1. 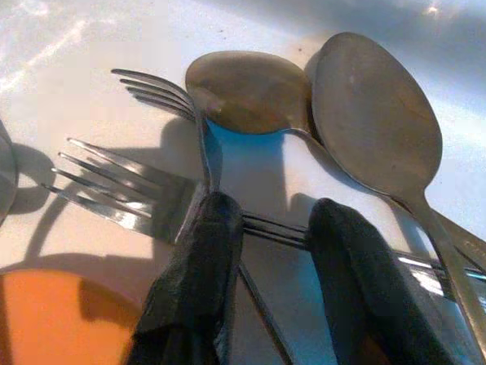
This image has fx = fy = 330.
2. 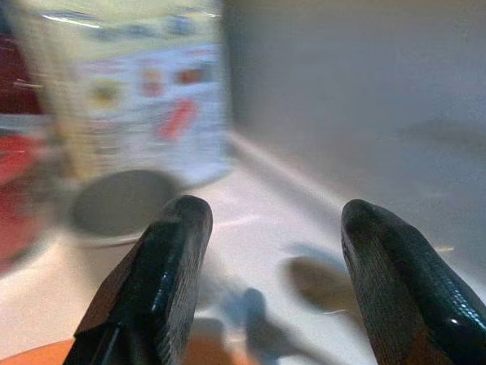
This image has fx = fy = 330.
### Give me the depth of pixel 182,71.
Seen from the camera, pixel 182,71 lies at a depth of 28.6cm.

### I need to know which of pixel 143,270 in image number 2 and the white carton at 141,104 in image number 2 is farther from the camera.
Between pixel 143,270 in image number 2 and the white carton at 141,104 in image number 2, the one lying at greater depth is the white carton at 141,104 in image number 2.

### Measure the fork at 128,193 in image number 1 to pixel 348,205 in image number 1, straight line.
The actual distance between the fork at 128,193 in image number 1 and pixel 348,205 in image number 1 is close to 8.6cm.

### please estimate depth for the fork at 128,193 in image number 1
Along the camera's viewing axis, the fork at 128,193 in image number 1 is 13.5cm out.

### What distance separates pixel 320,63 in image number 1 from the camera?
The depth of pixel 320,63 in image number 1 is 13.0cm.

